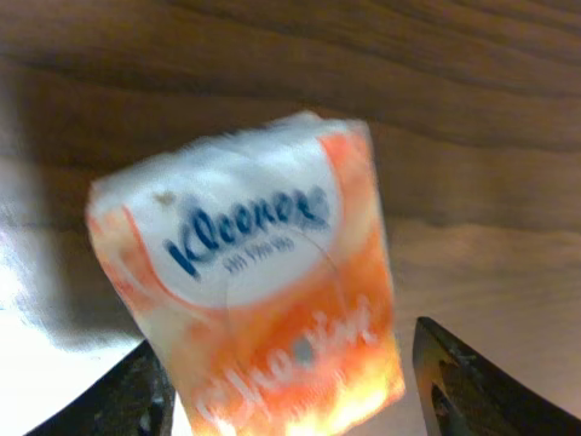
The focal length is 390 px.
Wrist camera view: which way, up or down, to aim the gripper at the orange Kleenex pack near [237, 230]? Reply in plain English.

In image space, the end effector points at the orange Kleenex pack after moving up.

